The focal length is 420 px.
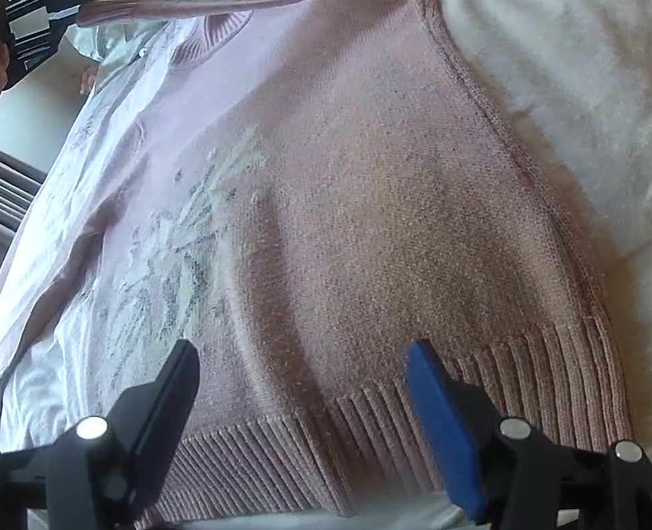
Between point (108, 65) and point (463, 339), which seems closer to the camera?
point (463, 339)

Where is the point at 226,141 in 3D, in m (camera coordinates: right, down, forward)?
(-0.089, -0.110, 0.352)

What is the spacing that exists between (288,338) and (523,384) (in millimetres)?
127

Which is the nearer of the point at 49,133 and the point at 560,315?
the point at 560,315

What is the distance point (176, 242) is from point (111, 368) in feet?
0.443

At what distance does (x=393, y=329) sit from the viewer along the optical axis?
0.199m

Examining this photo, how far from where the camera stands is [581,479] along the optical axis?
6.5cm

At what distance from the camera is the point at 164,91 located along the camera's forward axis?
0.510m

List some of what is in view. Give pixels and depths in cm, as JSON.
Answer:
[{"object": "pink sweater", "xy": [368, 181], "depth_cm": 22.4}, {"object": "bed", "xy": [640, 73], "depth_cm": 15.1}]

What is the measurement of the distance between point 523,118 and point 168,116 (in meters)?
0.442

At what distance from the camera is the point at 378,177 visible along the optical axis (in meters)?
0.220

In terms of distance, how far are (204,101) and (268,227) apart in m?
0.246

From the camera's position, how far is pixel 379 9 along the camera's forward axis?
0.935ft

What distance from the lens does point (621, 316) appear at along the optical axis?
0.149 m

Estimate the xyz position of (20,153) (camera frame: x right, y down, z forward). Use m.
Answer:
(-1.366, -0.486, 1.441)

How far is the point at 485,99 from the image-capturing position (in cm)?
19.4

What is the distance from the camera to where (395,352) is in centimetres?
19.8

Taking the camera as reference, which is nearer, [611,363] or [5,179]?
[611,363]
